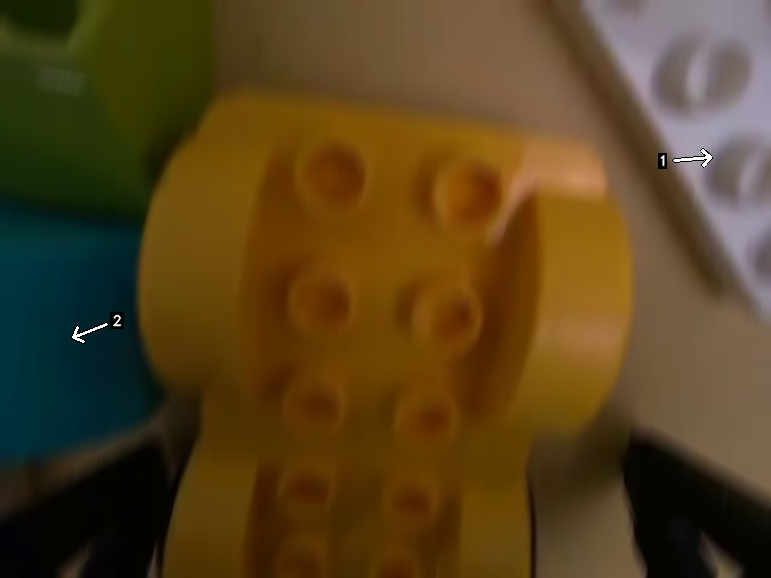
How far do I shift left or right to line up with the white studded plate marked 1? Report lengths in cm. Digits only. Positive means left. -4.5
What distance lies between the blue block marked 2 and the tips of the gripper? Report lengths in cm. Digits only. 6.2
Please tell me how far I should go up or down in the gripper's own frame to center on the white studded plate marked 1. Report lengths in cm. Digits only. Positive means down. -6.1
